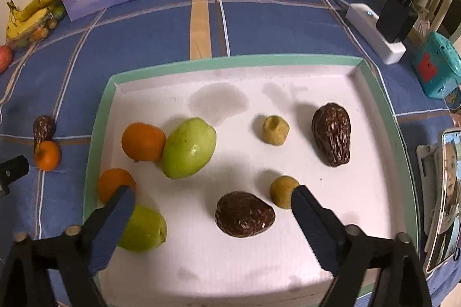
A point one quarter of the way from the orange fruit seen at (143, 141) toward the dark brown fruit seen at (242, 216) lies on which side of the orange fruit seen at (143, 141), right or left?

Right.

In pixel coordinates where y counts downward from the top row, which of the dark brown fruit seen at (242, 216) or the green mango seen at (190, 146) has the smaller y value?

The green mango.

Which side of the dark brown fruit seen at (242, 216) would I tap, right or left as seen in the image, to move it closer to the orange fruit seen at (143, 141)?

Right.

